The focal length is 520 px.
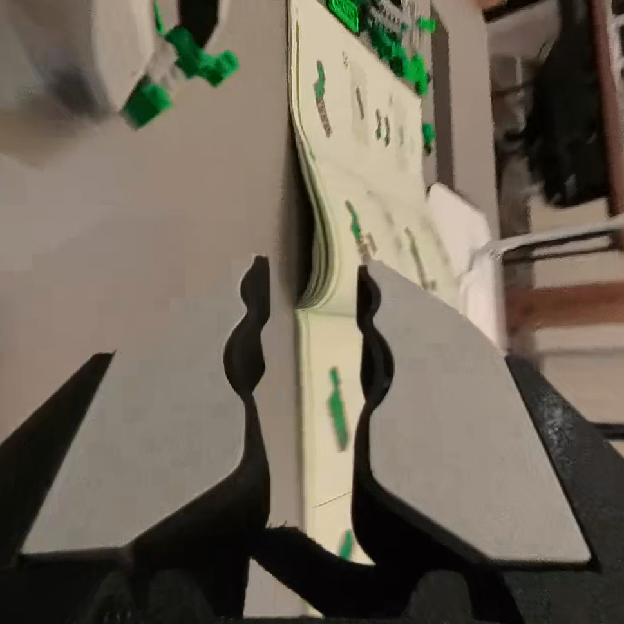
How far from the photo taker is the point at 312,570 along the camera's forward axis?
0.642ft

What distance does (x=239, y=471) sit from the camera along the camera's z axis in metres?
0.07

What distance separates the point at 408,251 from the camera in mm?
339

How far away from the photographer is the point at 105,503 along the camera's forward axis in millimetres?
68

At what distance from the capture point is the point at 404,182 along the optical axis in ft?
1.30

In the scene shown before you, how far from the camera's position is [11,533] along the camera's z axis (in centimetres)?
6.5

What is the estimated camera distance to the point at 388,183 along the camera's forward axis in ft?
1.21
